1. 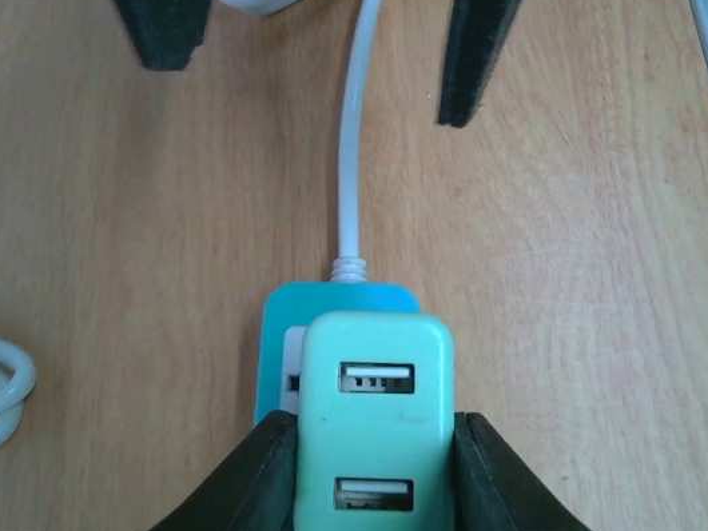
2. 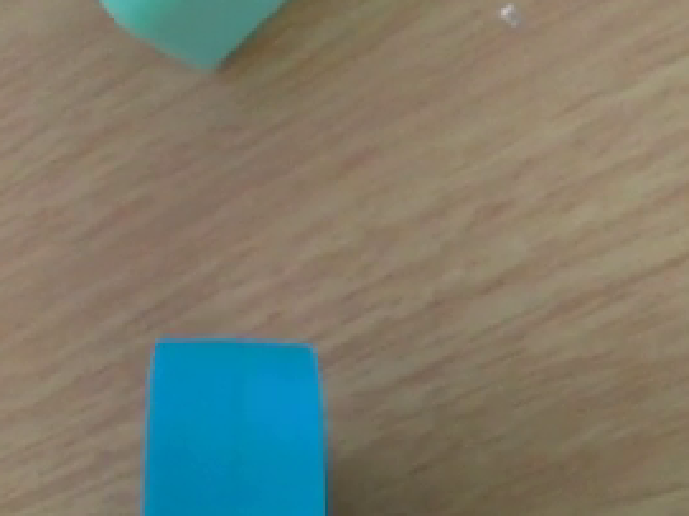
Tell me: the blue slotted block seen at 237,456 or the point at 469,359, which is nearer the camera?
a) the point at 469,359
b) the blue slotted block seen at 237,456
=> b) the blue slotted block seen at 237,456
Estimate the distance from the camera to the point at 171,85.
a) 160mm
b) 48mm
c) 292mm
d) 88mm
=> a) 160mm
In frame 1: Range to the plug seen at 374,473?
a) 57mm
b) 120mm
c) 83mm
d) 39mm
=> c) 83mm
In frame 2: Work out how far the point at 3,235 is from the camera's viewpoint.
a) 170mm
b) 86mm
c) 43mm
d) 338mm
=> a) 170mm
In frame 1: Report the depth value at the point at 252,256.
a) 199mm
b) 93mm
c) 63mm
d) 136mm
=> a) 199mm
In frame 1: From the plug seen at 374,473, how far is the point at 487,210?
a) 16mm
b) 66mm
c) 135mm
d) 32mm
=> c) 135mm
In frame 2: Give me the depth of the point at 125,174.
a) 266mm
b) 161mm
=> b) 161mm
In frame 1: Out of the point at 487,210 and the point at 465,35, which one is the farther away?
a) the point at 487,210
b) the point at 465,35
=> a) the point at 487,210
